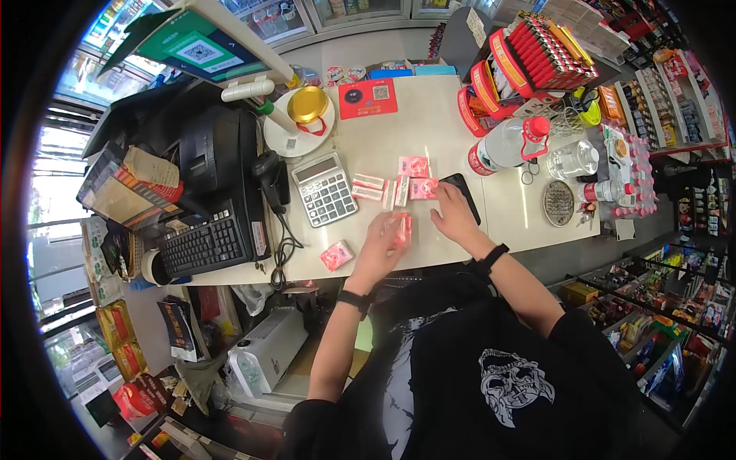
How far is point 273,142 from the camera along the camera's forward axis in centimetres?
58.2

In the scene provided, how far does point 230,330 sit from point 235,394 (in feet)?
1.425

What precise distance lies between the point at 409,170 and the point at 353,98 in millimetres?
275

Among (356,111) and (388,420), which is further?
(356,111)

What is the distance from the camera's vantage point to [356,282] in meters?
0.463

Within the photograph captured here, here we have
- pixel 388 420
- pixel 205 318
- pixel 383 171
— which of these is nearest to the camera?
pixel 388 420

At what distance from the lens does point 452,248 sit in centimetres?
60.7

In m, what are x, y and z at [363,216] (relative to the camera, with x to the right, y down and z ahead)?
(-0.065, -0.041, 0.613)

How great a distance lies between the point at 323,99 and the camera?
0.561 m

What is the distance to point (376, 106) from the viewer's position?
1.962 feet

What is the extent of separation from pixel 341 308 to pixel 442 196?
31.1 centimetres

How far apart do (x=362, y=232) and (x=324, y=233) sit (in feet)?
0.331

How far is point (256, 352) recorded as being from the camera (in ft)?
2.318

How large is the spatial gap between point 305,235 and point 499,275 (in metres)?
0.488

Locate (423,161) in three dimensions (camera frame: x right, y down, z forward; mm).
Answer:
(90, -179, 578)

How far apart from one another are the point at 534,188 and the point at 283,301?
150.9 centimetres

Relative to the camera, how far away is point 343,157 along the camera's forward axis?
2.002ft

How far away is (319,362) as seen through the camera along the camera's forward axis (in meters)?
0.374

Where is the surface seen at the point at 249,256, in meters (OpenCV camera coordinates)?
(-0.335, 0.059, 0.502)

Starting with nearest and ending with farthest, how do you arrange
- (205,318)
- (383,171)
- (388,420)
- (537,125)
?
1. (388,420)
2. (537,125)
3. (383,171)
4. (205,318)

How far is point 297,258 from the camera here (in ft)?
2.045

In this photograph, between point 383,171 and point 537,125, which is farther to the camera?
point 383,171
